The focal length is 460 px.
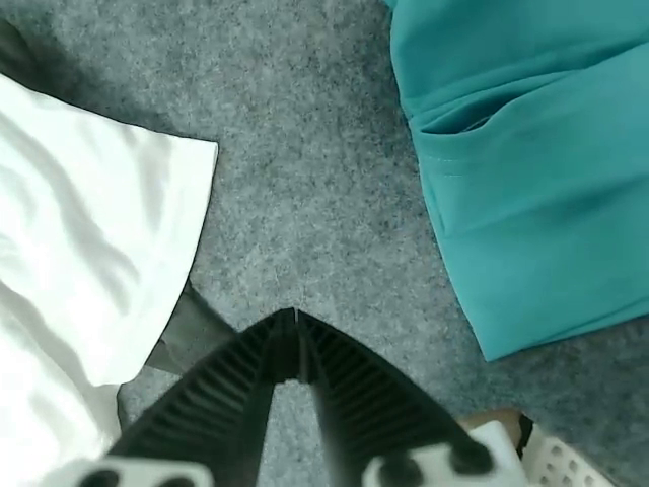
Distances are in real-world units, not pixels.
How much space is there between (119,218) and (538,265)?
198 millimetres

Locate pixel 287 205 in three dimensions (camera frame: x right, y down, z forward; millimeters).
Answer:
(-18, -19, 228)

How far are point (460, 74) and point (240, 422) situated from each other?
177mm

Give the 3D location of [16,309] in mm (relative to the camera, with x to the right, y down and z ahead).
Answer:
(-144, 31, 216)

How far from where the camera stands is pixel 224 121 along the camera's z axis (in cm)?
22.3

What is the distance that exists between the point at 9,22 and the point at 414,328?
25.4 centimetres

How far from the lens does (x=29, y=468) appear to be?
0.253 meters

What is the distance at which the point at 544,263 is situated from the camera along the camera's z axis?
8.48 inches

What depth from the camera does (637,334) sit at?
0.712 feet

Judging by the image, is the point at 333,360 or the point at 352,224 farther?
the point at 352,224

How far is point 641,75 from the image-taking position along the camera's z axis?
0.195 metres

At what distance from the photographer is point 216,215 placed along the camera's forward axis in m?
0.233

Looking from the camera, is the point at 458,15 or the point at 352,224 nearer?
the point at 458,15

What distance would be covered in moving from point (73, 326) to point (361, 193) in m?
0.157

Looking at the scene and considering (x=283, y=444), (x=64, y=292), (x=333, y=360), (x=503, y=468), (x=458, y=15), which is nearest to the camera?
(x=503, y=468)

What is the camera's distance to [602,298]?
0.214m

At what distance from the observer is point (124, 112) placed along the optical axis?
22.8cm

